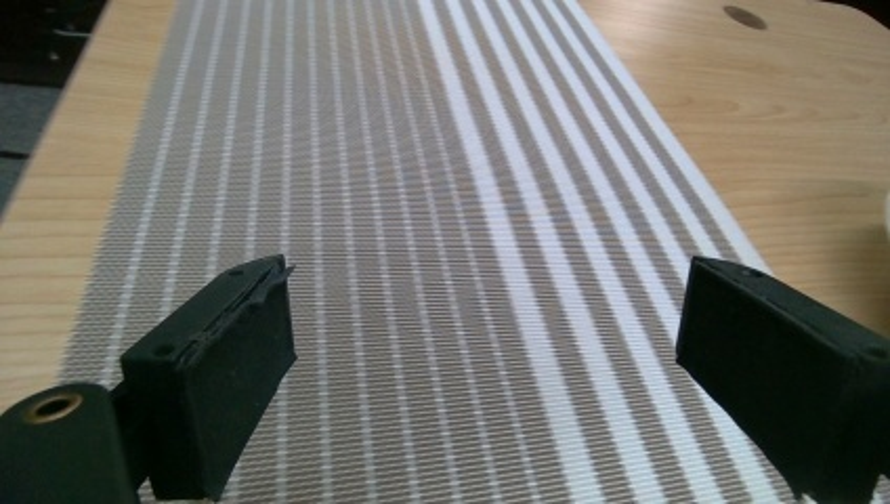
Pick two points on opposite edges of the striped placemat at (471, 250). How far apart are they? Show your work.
Real size ≈ 29.8 cm
Opposite edges: (101, 250), (752, 250)
Apparent size = 752 − 101 = 651 px
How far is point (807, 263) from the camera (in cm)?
24.6
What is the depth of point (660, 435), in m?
0.166
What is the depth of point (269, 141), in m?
0.212
